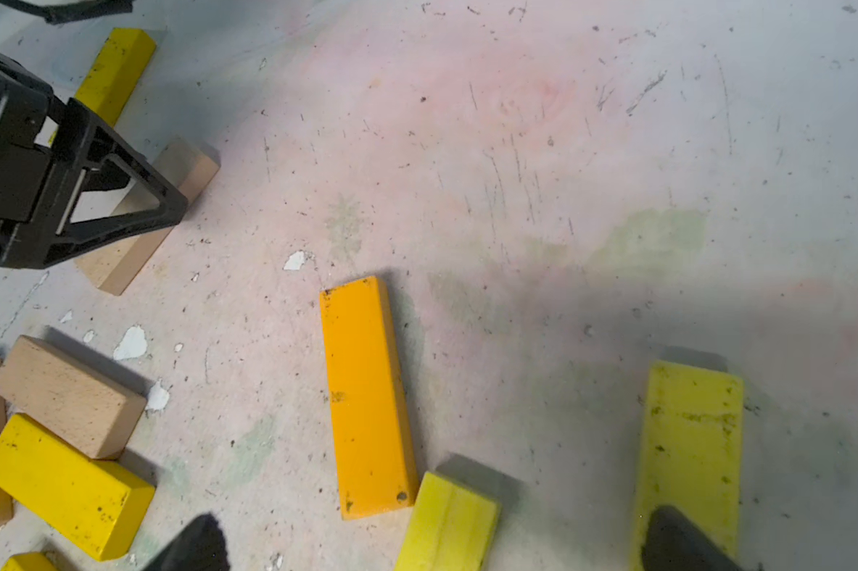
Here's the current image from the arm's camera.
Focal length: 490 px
Guess how far the orange block is from the lens. In metres, please.
Answer: 0.203 meters
How wide must the gripper open to fit around the orange block in metres?
Answer: 0.032 meters
